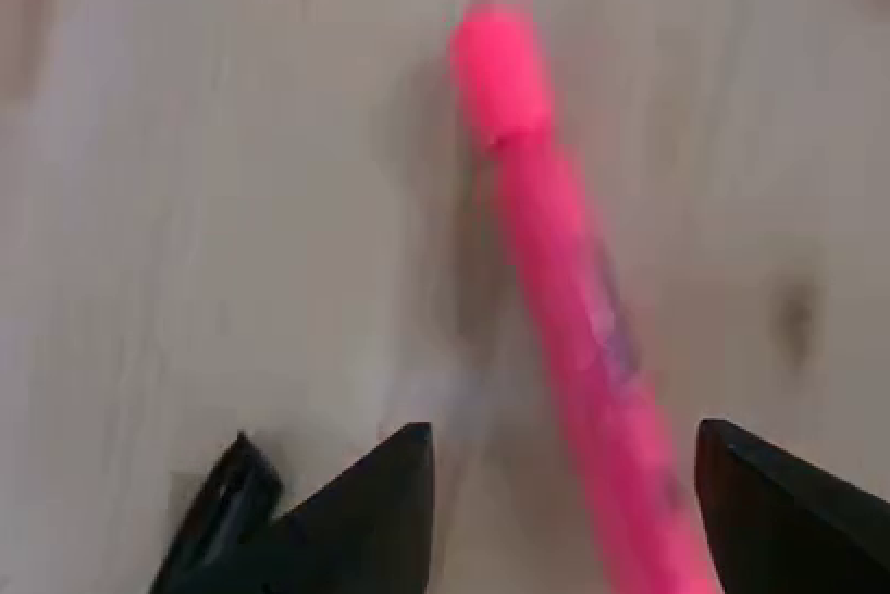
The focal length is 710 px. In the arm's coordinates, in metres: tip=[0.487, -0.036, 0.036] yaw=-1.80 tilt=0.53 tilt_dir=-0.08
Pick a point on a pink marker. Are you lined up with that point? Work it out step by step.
Pink marker: at (614, 427)
Where the gripper would land: (579, 459)
Gap right in the picture ~ 0.007 m
Gap up in the picture ~ 0.007 m
Picture right, in the arm's axes = (cos(yaw), sin(yaw)) = (cos(-1.80), sin(-1.80)) = (-0.227, -0.974)
Picture up, in the arm's axes = (-sin(yaw), cos(yaw)) = (0.974, -0.227)
Move = gap right * picture right + gap up * picture up = 0.007 * (-0.227, -0.974) + 0.007 * (0.974, -0.227) = (0.005, -0.008) m
Target = tip + move = (0.487, -0.036) + (0.005, -0.008) = (0.492, -0.044) m
Length of the move = sqrt(0.005**2 + (-0.008)**2) = 0.009 m
Lined up (within 0.02 m)? 0.009 < 0.02, so yes
